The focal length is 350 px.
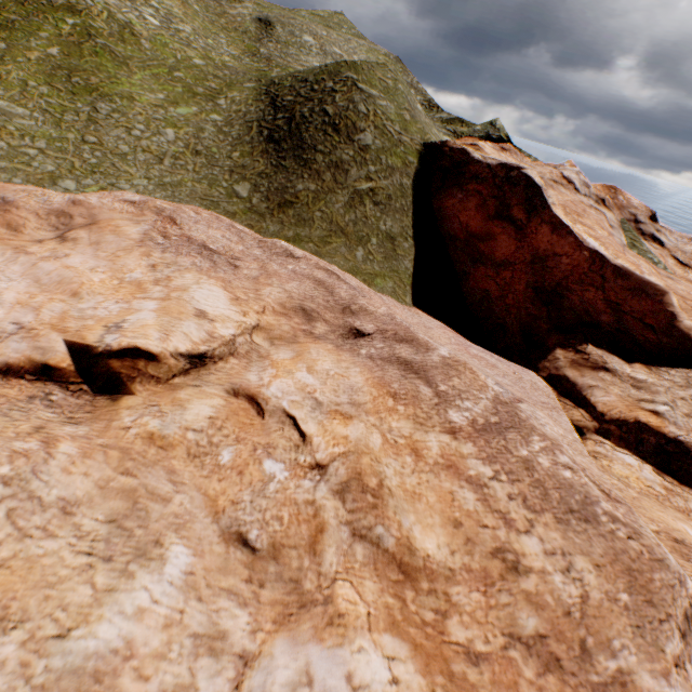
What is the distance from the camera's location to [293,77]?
3200 centimetres

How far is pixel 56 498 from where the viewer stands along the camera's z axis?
364 inches

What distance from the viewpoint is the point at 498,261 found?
25.3 metres

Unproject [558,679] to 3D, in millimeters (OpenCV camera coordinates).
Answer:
(5191, 8149, 8453)

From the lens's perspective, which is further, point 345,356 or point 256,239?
point 256,239

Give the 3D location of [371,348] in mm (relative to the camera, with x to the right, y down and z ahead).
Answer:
(1203, 128, 16375)

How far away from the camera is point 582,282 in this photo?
23406 mm

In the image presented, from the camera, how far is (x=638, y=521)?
11.4m

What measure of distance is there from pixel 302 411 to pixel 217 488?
3.98 meters

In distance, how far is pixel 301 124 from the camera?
27.5 m

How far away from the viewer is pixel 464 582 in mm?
9828

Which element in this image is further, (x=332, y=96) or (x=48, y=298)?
(x=332, y=96)

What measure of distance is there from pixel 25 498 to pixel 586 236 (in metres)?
29.9

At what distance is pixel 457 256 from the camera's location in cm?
2755

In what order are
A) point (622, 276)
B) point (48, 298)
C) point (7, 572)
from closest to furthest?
point (7, 572)
point (48, 298)
point (622, 276)

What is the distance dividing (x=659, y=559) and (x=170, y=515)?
14.5m

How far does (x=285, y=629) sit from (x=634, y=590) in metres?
9.69

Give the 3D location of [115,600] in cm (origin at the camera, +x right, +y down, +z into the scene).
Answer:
(-538, 593, 806)

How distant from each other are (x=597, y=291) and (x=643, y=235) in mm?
17662

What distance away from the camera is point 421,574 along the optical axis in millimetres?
9938

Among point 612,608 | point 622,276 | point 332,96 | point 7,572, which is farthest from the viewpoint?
point 332,96

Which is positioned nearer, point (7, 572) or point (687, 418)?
point (7, 572)

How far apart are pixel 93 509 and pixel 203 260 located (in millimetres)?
12406
